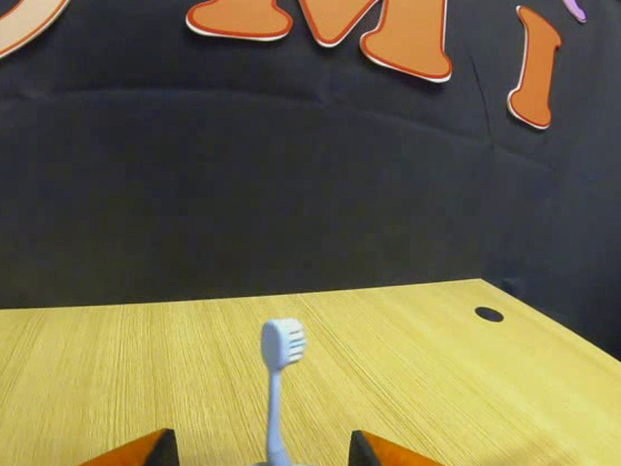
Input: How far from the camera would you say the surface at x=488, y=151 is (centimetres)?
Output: 61.2 centimetres
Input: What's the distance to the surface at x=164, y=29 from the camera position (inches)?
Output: 13.5 inches
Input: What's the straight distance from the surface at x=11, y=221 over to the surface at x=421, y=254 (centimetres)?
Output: 66.3 centimetres
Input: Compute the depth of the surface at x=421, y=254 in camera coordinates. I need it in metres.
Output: 0.627 metres
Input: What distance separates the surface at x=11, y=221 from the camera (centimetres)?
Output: 34.2 centimetres
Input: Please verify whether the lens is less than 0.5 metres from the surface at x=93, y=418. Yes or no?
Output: yes
